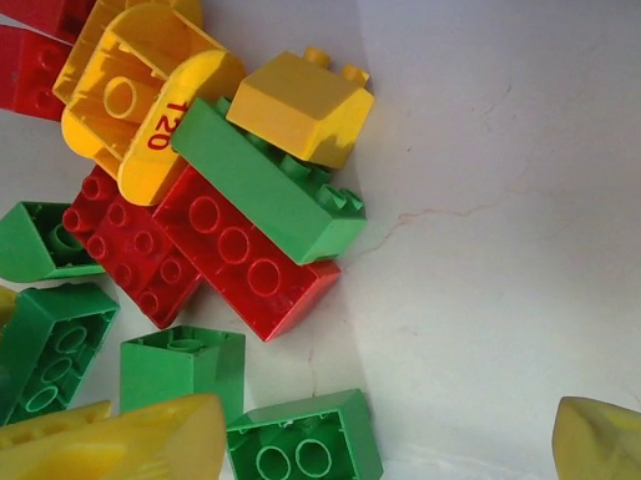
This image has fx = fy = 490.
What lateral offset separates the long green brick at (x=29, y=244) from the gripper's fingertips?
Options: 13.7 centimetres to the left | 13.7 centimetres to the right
13.7 centimetres to the left
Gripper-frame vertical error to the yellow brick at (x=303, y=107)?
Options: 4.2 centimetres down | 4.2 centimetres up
4.2 centimetres up
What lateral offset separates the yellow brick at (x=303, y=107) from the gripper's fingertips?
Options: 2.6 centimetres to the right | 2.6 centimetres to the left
2.6 centimetres to the left
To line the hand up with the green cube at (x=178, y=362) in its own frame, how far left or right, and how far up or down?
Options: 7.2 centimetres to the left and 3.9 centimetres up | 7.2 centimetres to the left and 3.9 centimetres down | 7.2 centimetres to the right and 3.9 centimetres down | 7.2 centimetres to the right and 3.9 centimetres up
7.2 centimetres to the left and 3.9 centimetres down
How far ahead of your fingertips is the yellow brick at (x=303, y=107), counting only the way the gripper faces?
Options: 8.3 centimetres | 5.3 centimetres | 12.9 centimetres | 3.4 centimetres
8.3 centimetres
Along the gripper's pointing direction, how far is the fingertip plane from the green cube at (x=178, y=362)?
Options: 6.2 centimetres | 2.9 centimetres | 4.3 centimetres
6.2 centimetres
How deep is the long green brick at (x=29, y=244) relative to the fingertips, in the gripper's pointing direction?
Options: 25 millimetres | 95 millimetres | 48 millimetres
95 millimetres
